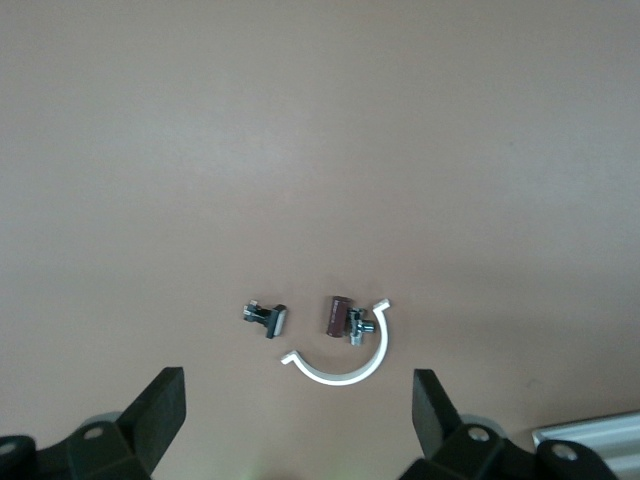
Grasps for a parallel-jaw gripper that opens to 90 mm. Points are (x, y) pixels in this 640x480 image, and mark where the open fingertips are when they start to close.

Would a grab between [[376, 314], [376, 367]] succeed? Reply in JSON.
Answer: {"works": false, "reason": "slips"}

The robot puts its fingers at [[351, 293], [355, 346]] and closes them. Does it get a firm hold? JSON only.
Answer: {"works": true}

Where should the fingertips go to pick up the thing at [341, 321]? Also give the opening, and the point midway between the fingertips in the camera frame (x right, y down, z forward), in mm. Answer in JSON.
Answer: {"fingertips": [[340, 341], [359, 300]], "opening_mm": 74, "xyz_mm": [43, 124, 627]}

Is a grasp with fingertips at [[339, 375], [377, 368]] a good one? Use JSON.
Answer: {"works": false, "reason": "finger_hits_object"}

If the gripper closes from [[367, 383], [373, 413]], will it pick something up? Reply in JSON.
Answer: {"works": false, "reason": "misses"}

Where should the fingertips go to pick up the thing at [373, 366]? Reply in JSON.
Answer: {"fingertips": [[357, 390], [358, 354]]}

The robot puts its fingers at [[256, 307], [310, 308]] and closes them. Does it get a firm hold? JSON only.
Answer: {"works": false, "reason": "finger_hits_object"}

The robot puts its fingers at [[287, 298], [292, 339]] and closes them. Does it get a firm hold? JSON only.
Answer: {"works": false, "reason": "slips"}

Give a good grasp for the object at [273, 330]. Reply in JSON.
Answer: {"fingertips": [[238, 315], [291, 316]]}

